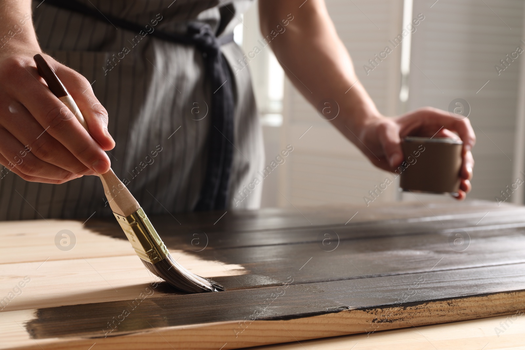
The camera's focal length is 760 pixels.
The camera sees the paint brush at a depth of 0.606 meters.
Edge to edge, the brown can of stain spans 0.073 meters.
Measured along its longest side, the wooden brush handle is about 0.147 meters.
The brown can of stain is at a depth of 0.870 meters.
